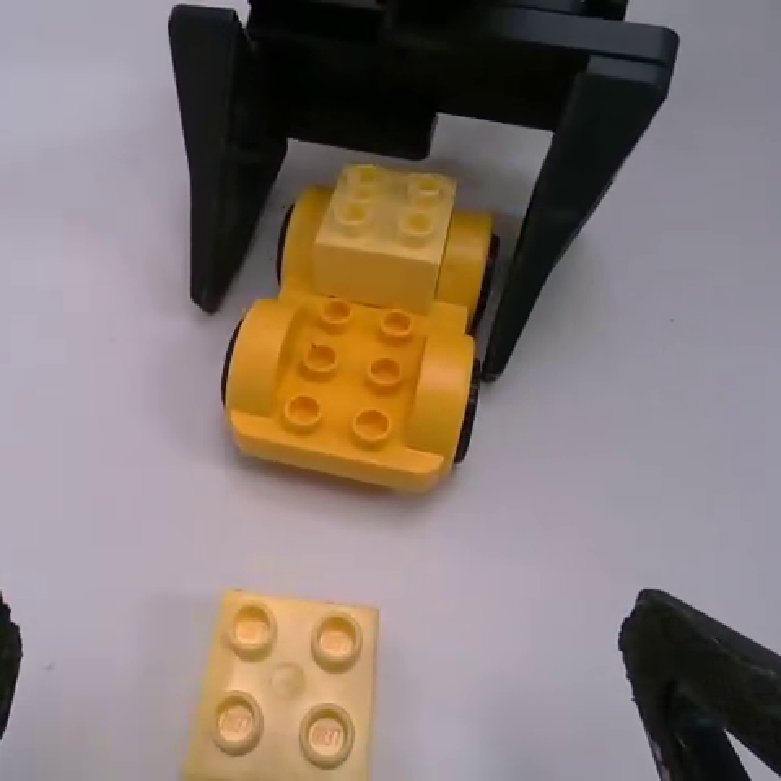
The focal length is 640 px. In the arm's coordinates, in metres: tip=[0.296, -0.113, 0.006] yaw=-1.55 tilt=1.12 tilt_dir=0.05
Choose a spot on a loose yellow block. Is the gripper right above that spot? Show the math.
Loose yellow block: at (285, 692)
Spot straight below the gripper: (325, 675)
Offset right in the image ≈ -0.007 m
Offset up in the image ≈ -0.003 m
Image right, in the arm's axes = (cos(yaw), sin(yaw)) = (cos(-1.55), sin(-1.55)) = (0.021, -1.000)
Image up, in the arm's axes = (-sin(yaw), cos(yaw)) = (1.000, 0.021)
Move = offset right × image right + offset up × image up = -0.007 × (0.021, -1.000) + (-0.003) × (1.000, 0.021) = (-0.003, 0.007) m
New position = tip + move = (0.296, -0.113) + (-0.003, 0.007) = (0.293, -0.106) m
Length of the move = √((-0.003)² + 0.007²) = 0.008 m
Lined up (within 0.02 m)? 0.008 < 0.02, so yes
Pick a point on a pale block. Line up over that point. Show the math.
Pale block: at (383, 244)
Spot straight below the gripper: (325, 675)
Offset right in the image ≈ 0.018 m
Offset up in the image ≈ 0.097 m
Image right, in the arm's axes = (cos(yaw), sin(yaw)) = (cos(-1.55), sin(-1.55)) = (0.021, -1.000)
Image up, in the arm's axes = (-sin(yaw), cos(yaw)) = (1.000, 0.021)
Move = offset right × image right + offset up × image up = 0.018 × (0.021, -1.000) + 0.097 × (1.000, 0.021) = (0.097, -0.016) m
New position = tip + move = (0.296, -0.113) + (0.097, -0.016) = (0.393, -0.129) m
Length of the move = √(0.097² + (-0.016)²) = 0.098 m
Lined up before moving (within 0.02 m)? 0.098 ≥ 0.02, so no
